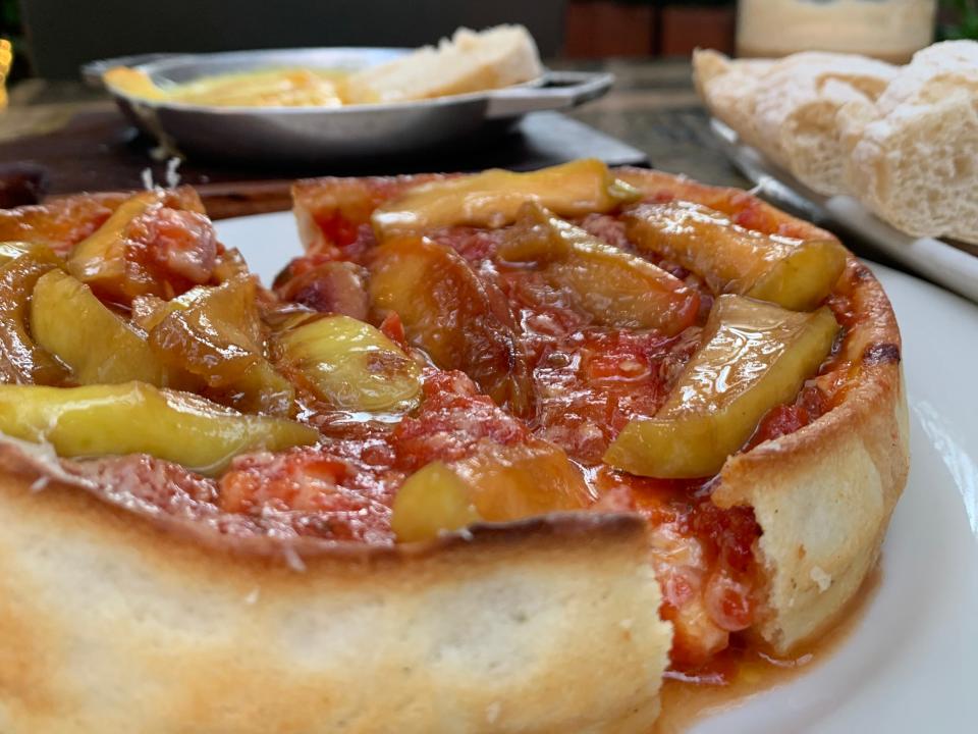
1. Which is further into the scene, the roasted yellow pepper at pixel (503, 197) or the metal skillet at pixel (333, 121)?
The metal skillet.
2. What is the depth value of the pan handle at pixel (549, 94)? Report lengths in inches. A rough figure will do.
21 inches.
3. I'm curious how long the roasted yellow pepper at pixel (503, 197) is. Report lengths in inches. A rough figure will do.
3 inches.
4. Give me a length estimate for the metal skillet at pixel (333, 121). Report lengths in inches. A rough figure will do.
7 inches.
